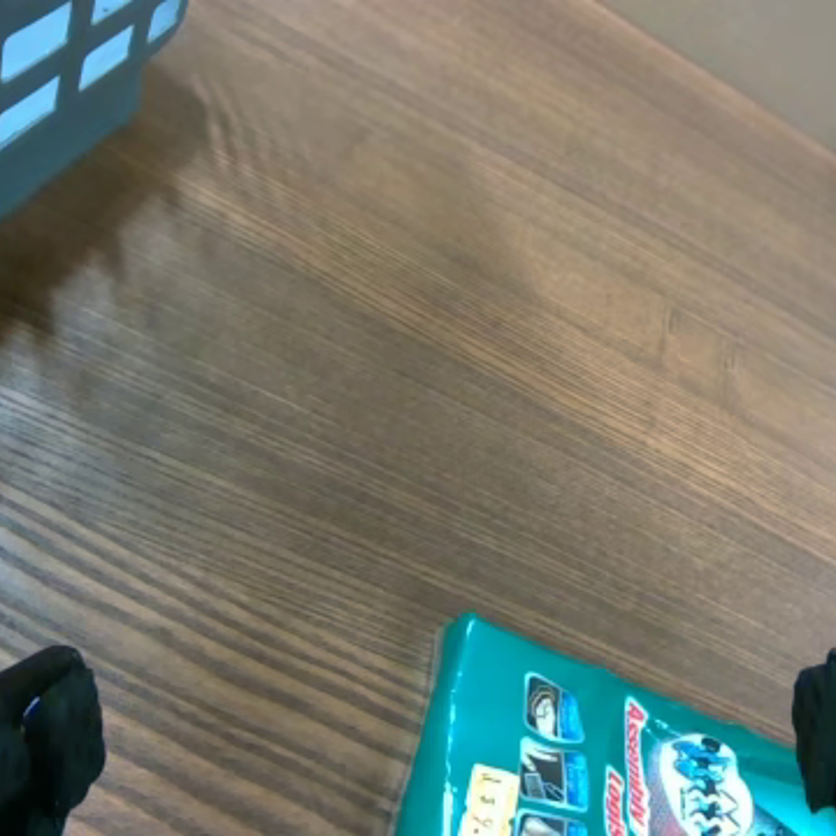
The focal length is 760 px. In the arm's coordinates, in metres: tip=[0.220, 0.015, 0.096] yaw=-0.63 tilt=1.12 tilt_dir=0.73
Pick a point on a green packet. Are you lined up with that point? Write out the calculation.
Green packet: pixel (563, 753)
Spot straight below the gripper: (266, 808)
Gap right in the image ~ 0.071 m
Gap up in the image ~ 0.015 m
Image right, in the arm's axes = (cos(yaw), sin(yaw)) = (cos(-0.63), sin(-0.63)) = (0.808, -0.589)
Image up, in the arm's axes = (-sin(yaw), cos(yaw)) = (0.589, 0.808)
Move = gap right * image right + gap up * image up = 0.071 * (0.808, -0.589) + 0.015 * (0.589, 0.808) = (0.066, -0.030) m
Target = tip + move = (0.220, 0.015) + (0.066, -0.030) = (0.286, -0.015) m
Distance to move = sqrt(0.066**2 + (-0.030)**2) = 0.072 m
Lined up (within 0.02 m)? 0.072 >= 0.02, so no
